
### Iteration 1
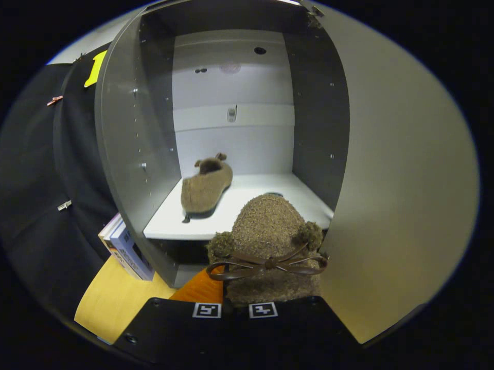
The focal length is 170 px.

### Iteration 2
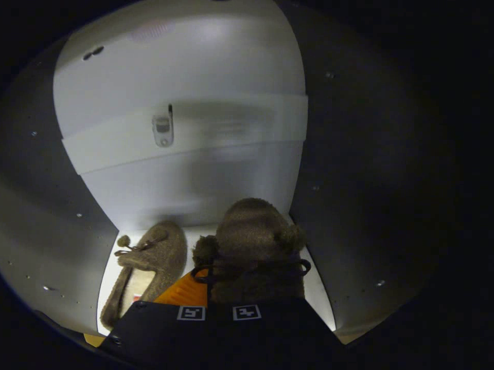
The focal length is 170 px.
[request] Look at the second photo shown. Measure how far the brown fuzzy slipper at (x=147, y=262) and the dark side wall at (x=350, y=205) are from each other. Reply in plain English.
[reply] The real-world distance between the brown fuzzy slipper at (x=147, y=262) and the dark side wall at (x=350, y=205) is approximately 0.234m.
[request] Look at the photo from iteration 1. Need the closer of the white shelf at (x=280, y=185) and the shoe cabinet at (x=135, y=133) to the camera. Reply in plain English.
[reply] Between the shoe cabinet at (x=135, y=133) and the white shelf at (x=280, y=185), the nearer to the camera turns out to be the shoe cabinet.
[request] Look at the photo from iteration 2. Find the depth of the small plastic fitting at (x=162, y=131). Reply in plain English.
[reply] Measured from the camera, the small plastic fitting at (x=162, y=131) is 0.172m away.
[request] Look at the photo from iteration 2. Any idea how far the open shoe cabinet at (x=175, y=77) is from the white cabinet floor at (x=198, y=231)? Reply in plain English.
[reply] The white cabinet floor at (x=198, y=231) lies at a distance from the open shoe cabinet at (x=175, y=77) of about 0.277m.
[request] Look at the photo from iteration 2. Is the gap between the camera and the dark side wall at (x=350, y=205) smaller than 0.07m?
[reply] no
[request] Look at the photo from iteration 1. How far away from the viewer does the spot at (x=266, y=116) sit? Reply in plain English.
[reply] The spot at (x=266, y=116) has a depth from the camera of 0.438m.
